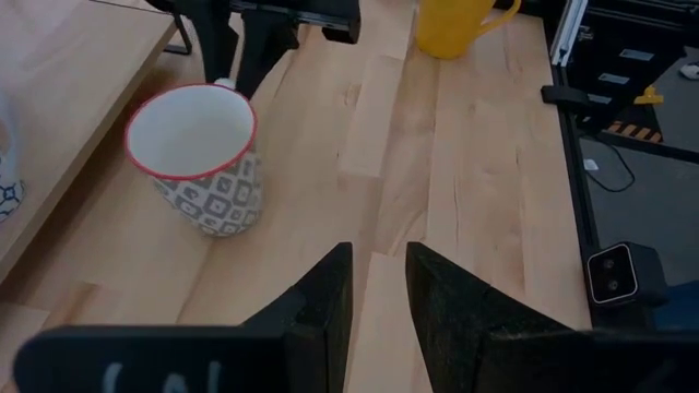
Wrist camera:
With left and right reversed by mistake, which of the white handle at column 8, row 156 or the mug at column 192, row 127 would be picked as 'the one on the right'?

The white handle

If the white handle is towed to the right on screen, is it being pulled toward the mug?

Yes

